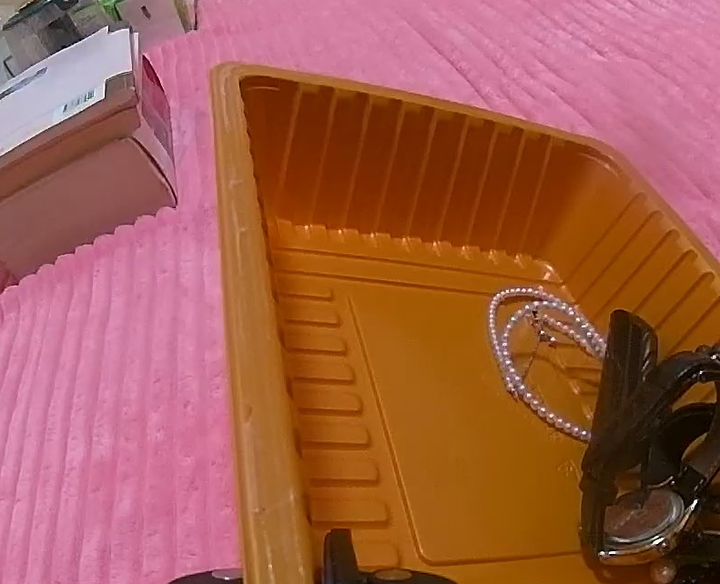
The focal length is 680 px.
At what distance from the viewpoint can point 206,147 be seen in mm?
542

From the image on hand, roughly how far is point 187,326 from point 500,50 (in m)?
0.350

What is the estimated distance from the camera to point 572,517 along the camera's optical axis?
21.4 centimetres

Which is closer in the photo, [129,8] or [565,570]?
[565,570]

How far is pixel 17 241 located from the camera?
46.5 centimetres

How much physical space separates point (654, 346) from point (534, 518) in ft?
0.298

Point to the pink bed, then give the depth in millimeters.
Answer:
(604,39), 516 millimeters

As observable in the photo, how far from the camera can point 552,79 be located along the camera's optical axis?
48.0 cm

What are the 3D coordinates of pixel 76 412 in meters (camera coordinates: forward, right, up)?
(0.351, -0.160, -0.065)

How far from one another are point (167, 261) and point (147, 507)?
18.7cm

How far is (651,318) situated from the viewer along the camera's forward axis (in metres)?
0.274

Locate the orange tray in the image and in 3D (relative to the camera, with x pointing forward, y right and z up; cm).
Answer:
(255, 310), at (15.0, -2.3, -0.4)

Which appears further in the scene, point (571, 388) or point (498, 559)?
point (571, 388)

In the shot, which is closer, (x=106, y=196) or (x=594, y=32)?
(x=106, y=196)

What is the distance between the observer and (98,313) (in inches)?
16.14

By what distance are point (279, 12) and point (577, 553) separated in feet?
2.388

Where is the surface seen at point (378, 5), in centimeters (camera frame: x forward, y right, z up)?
(69.7, 2.3, 31.8)

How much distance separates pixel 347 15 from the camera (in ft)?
2.266

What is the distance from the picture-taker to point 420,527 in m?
0.194
